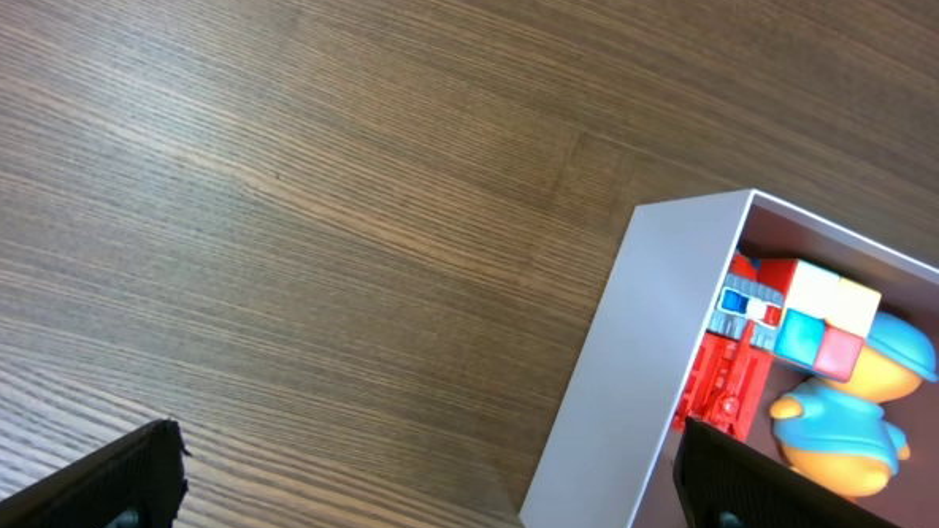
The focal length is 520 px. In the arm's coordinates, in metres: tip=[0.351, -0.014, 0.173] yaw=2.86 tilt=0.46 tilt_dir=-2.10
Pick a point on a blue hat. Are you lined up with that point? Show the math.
Blue hat: at (895, 340)
Spot straight below the gripper: (388, 324)
Error right in the picture: about 0.261 m
Error up in the picture: about -0.004 m
Picture right, in the arm's axes = (cos(yaw), sin(yaw)) = (cos(2.86), sin(2.86)) = (-0.961, 0.278)
Picture up, in the arm's axes = (-sin(yaw), cos(yaw)) = (-0.278, -0.961)
Move = error right * picture right + error up * picture up = 0.261 * (-0.961, 0.278) + (-0.004) * (-0.278, -0.961) = (-0.250, 0.076) m
New position = tip + move = (0.351, -0.014) + (-0.250, 0.076) = (0.101, 0.062) m
Distance to move = sqrt((-0.250)^2 + 0.076^2) = 0.261 m
Lined up (within 0.02 m)? 0.261 >= 0.02, so no
